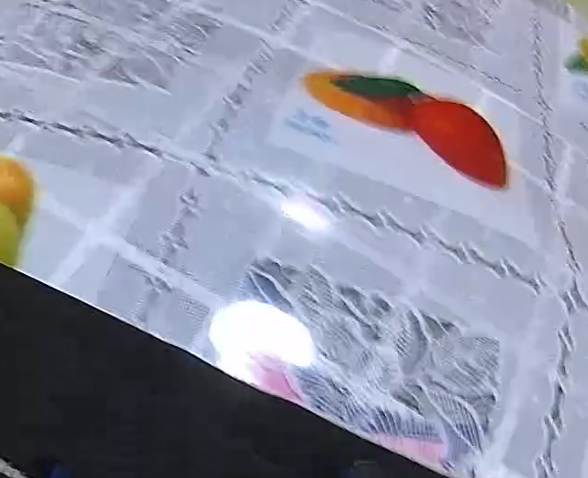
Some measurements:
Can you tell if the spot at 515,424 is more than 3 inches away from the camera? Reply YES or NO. YES
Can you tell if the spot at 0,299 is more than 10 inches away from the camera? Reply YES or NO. NO
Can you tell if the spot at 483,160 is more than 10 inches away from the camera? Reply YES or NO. NO
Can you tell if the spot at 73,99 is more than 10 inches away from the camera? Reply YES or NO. NO
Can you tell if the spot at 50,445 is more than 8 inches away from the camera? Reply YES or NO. NO
